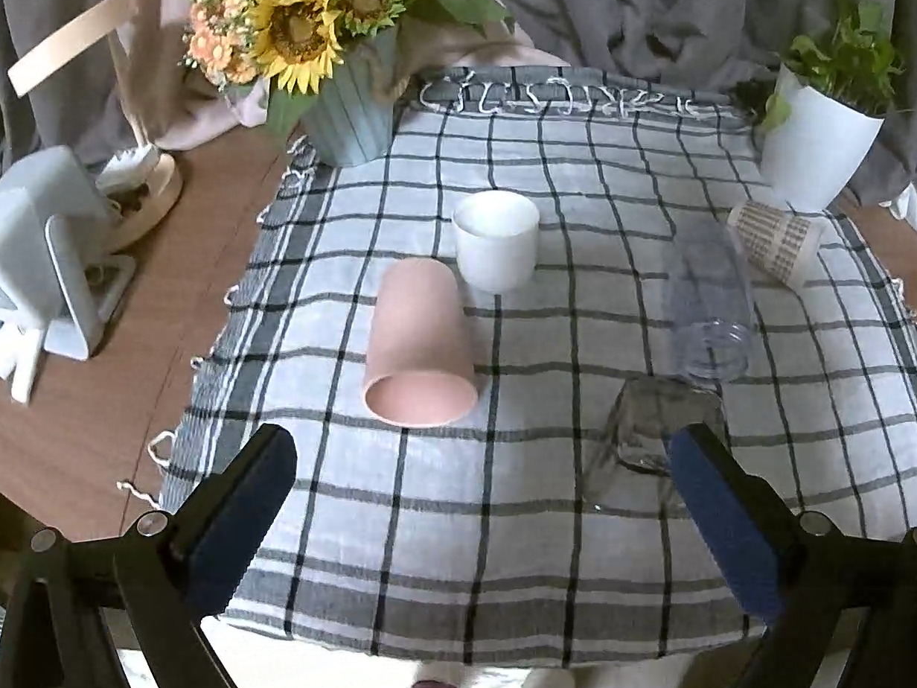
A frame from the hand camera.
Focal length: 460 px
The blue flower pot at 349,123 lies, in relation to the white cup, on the left side of it in the image.
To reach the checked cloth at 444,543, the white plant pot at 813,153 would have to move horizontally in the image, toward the left.
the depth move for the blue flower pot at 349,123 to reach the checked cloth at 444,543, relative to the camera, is closer
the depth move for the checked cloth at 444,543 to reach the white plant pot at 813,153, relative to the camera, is farther
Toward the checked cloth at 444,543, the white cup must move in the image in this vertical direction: down.
